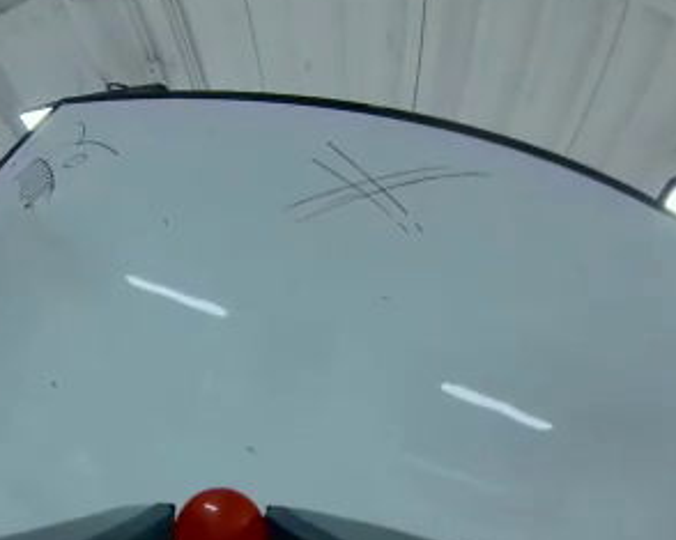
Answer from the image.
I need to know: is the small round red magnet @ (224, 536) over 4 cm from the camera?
yes
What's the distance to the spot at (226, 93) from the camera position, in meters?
0.513 m
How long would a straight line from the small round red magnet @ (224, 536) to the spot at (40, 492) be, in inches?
9.5 in
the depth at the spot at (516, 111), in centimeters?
182.8 cm
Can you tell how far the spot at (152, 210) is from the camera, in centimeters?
36.1 cm
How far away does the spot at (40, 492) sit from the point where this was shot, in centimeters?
17.5 cm
